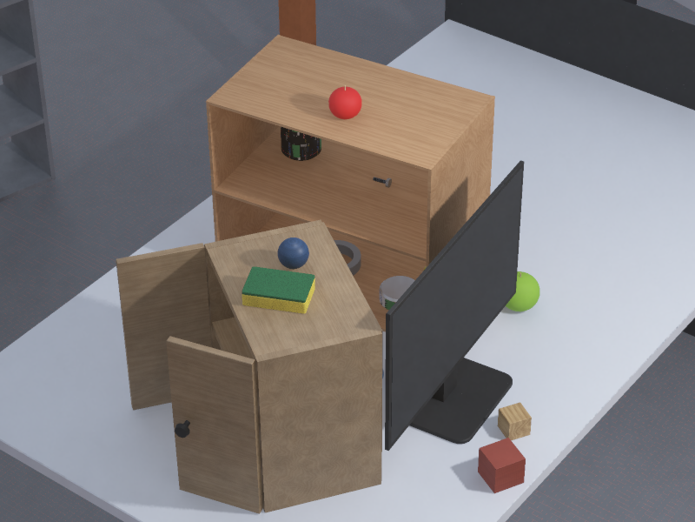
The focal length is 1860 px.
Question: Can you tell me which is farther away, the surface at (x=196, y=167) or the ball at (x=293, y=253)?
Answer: the surface at (x=196, y=167)

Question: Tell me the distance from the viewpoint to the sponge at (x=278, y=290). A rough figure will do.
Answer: 3.2 m

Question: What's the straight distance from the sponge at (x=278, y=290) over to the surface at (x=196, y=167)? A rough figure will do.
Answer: 2.2 m

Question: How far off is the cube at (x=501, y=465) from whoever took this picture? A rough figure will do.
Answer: 3.4 m

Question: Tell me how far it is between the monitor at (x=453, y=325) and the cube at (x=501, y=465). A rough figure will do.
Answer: 0.3 m

